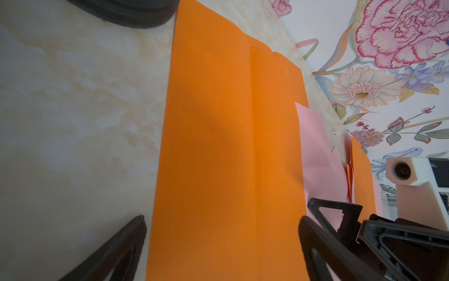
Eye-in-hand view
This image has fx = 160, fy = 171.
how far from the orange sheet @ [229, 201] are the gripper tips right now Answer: Approx. 0.046 m
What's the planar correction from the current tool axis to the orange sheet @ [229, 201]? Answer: 0.007 m to the right; 0.024 m down
